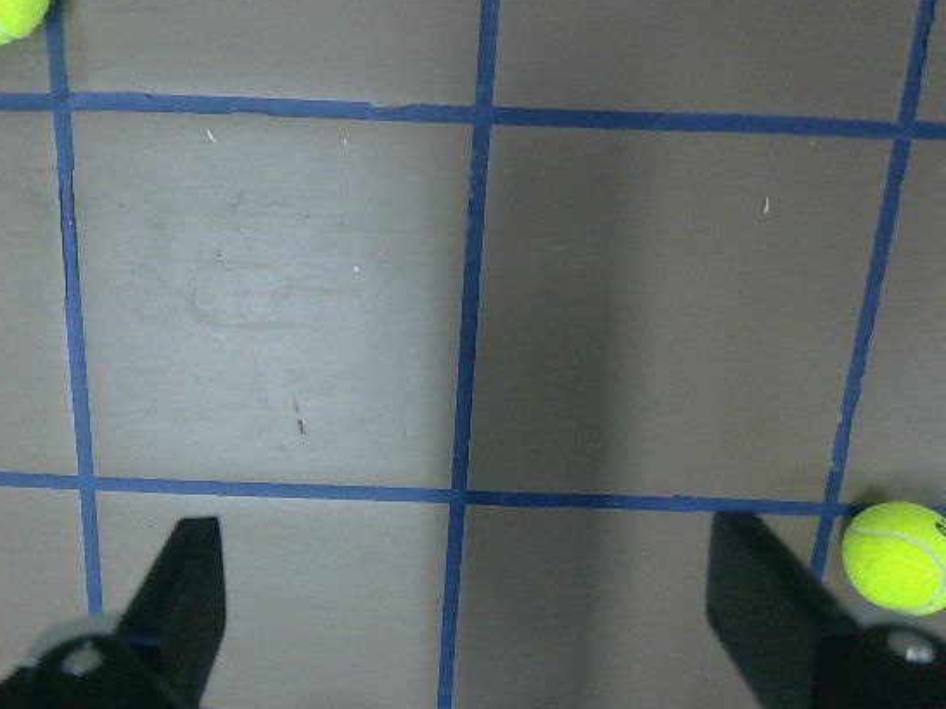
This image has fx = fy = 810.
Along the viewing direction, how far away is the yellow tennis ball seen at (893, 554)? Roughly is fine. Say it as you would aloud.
Forty-nine centimetres
